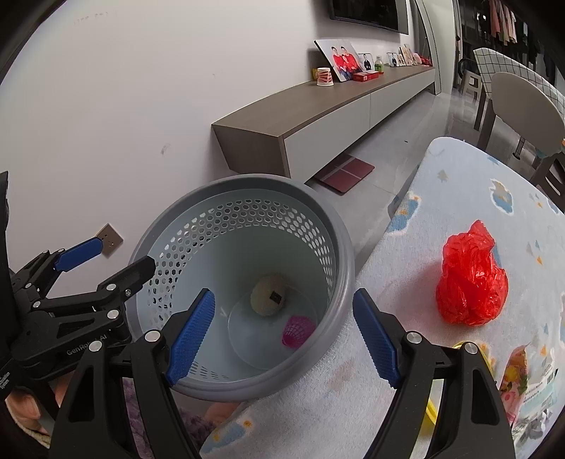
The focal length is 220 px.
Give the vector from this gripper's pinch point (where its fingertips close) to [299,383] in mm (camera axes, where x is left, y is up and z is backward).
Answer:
(-11, -76, -15)

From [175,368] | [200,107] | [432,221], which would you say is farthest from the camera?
[200,107]

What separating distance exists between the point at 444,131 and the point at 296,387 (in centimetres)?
184.3

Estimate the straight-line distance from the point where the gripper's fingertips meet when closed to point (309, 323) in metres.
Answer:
0.284

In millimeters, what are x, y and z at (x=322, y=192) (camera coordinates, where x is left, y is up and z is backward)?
(-164, 203, -891)

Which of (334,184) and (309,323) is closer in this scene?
(309,323)

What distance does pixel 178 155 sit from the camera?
610 mm

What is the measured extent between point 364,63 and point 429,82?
4.489 feet

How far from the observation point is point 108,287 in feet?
0.318

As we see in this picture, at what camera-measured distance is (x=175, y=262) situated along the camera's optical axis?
298 mm

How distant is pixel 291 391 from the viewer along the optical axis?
141 millimetres

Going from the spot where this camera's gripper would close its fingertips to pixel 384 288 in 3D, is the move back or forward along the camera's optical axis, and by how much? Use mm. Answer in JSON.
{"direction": "forward", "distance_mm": 50}

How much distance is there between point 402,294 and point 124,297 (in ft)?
0.717

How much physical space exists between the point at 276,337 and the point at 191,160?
0.609 m

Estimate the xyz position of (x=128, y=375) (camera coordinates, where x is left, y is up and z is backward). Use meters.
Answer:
(0.062, -0.053, -0.057)

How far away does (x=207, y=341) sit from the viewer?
355 millimetres

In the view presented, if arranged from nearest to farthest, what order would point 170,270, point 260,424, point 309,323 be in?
point 260,424 < point 170,270 < point 309,323

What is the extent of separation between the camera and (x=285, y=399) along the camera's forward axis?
0.451 ft

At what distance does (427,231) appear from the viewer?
20.5cm

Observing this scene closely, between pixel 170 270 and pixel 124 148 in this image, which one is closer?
pixel 170 270

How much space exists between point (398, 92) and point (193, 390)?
4.707ft

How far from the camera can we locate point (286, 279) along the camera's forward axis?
0.412 metres

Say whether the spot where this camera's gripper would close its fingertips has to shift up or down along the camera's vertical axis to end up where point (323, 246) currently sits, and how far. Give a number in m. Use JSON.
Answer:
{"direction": "up", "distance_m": 0.030}

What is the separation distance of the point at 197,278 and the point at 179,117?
0.522 meters

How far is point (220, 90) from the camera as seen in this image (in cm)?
58.3

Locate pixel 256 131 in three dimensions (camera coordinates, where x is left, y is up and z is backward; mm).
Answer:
(72, 291, -524)
